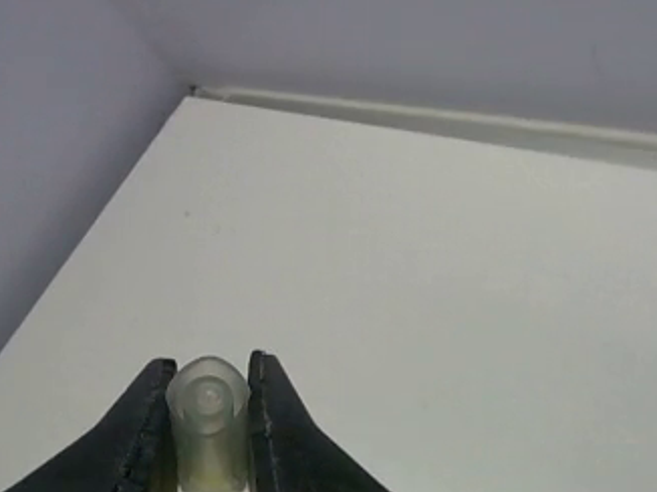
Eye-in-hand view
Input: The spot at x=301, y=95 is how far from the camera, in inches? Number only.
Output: 30.2
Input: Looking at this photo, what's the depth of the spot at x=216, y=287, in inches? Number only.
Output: 26.6
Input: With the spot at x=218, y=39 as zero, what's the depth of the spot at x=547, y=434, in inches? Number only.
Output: -11.8
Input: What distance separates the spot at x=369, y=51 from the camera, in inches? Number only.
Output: 25.2
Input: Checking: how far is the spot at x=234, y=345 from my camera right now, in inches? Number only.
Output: 24.6
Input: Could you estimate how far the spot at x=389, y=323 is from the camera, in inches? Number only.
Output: 22.3
